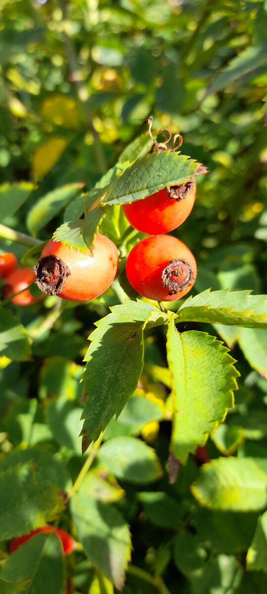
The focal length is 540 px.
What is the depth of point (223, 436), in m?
0.166
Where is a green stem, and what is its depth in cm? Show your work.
Location: (86, 466)
Endpoints: (70, 496), (102, 433)
Size in pixels = √((102 − 70)² + (496 − 433)²) = 71 px
True size ≈ 2.1 cm
Distance = focal length × true size ÷ size in pixels = 540 × 2.1 ÷ 71 = 16.0 cm
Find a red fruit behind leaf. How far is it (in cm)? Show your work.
Location: (45, 528)
Endpoints: (12, 539), (73, 538)
Size in pixels = √((73 − 12)² + (539 − 538)²) = 61 px
True size ≈ 1.9 cm
Distance = focal length × true size ÷ size in pixels = 540 × 1.9 ÷ 61 = 16.8 cm
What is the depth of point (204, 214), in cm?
22.9
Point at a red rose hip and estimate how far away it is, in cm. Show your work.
Location: (77, 270)
Endpoints: (36, 276), (117, 262)
Size in pixels = √((117 − 36)² + (276 − 262)²) = 82 px
True size ≈ 1.6 cm
Distance = focal length × true size ÷ size in pixels = 540 × 1.6 ÷ 82 = 10.5 cm
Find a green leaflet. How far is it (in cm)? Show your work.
Location: (113, 364)
Endpoints: (89, 440), (134, 302)
Size in pixels = √((134 − 89)² + (440 − 302)²) = 145 px
True size ≈ 2.9 cm
Distance = focal length × true size ÷ size in pixels = 540 × 2.9 ÷ 145 = 10.8 cm
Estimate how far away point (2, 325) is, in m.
0.155
